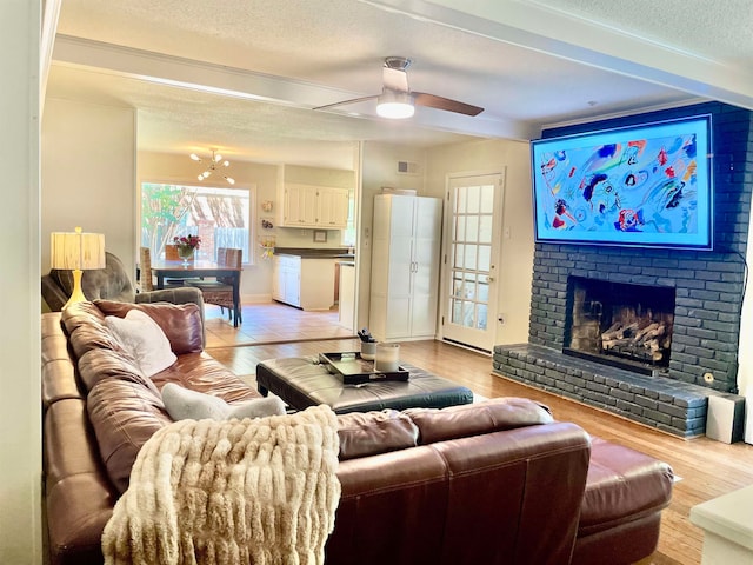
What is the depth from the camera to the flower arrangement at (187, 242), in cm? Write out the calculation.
Opposite edges: (173, 238), (201, 242)
Physical size across the line of sight: about 38.3 cm
Size in pixels = sqrt((201 - 173)^2 + (242 - 238)^2) = 28 px
Focal length: about 550 px
Distance from the camera = focal length * physical size / size in pixels = 550 * 38.3 / 28 = 752.3 cm
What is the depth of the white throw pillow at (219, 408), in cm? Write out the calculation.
Opposite edges: (162, 402), (283, 402)
Physical size across the line of sight: about 38.8 cm
Size in pixels = 283 - 162 = 121 px
Distance from the camera = focal length * physical size / size in pixels = 550 * 38.8 / 121 = 176.4 cm
